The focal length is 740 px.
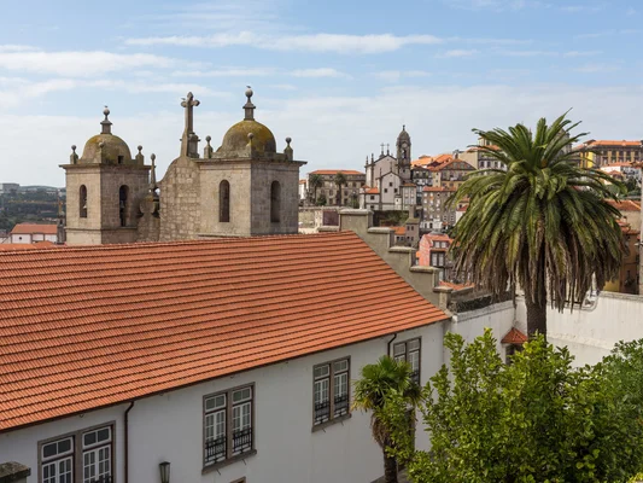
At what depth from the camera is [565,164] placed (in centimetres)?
2167

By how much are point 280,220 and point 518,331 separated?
34.3 feet

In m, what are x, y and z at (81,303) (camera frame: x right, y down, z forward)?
(-5.29, 1.37, 16.33)

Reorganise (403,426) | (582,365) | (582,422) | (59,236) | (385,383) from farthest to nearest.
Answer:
(59,236), (582,365), (385,383), (403,426), (582,422)

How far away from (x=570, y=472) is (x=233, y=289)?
11.1m

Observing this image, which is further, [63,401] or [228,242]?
[228,242]

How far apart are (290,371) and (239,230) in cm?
1243

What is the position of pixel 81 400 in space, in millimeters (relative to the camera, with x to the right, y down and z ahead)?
(-4427, 2925, 13666)

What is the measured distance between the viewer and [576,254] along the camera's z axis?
816 inches

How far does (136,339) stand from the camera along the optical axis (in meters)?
16.1

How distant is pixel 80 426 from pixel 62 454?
1.86ft

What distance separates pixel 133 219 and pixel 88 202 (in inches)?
85.3

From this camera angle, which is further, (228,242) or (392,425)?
(228,242)

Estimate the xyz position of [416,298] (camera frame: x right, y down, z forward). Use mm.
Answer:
(3091, 1859, 24180)

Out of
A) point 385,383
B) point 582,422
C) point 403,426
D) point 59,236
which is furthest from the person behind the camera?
point 59,236

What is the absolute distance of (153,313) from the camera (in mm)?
17173

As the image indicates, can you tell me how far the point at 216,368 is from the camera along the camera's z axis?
16130 millimetres

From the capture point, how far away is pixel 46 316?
15.3m

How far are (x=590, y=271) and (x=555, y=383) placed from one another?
11.0 metres

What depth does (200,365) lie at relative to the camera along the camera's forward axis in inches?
632

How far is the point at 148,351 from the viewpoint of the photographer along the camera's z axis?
1585cm

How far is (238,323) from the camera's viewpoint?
18.3 meters

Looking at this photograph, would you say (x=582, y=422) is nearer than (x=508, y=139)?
Yes
